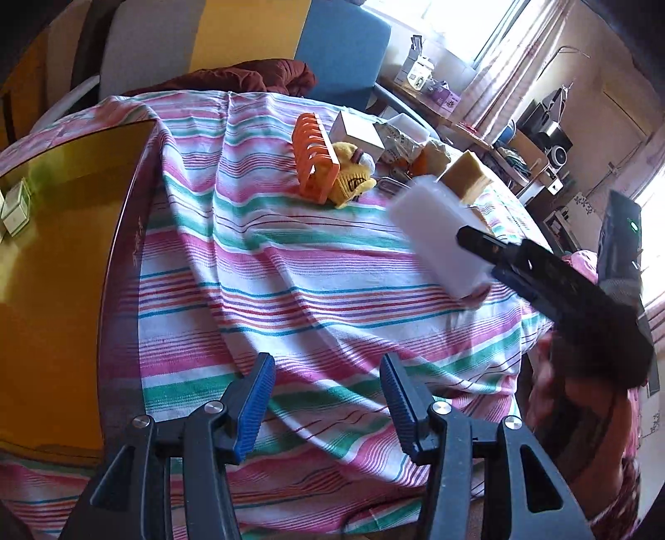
Prompt: Which is at a greater distance from the camera, the spot at pixel (373,423) or the spot at pixel (299,150)?
1) the spot at pixel (373,423)
2) the spot at pixel (299,150)
Response: 2) the spot at pixel (299,150)

Prompt: What is the depth value of the spot at pixel (439,364)?
1) 27.3 centimetres
2) 38.5 centimetres
3) 19.4 centimetres
Response: 3) 19.4 centimetres

Prompt: Please tell me the depth of the spot at pixel (291,87) as seen from the camera.
1) 67.0 centimetres
2) 108.7 centimetres
Response: 1) 67.0 centimetres

Prompt: Estimate the true distance between the spot at pixel (109,325) and the spot at pixel (184,331).
1) 1.3 centimetres
2) 2.7 centimetres
3) 5.6 centimetres
Response: 3) 5.6 centimetres

Prompt: Between the spot at pixel (232,442) and the spot at pixel (109,325), which is at greater depth?
1) the spot at pixel (109,325)
2) the spot at pixel (232,442)
Response: 1) the spot at pixel (109,325)

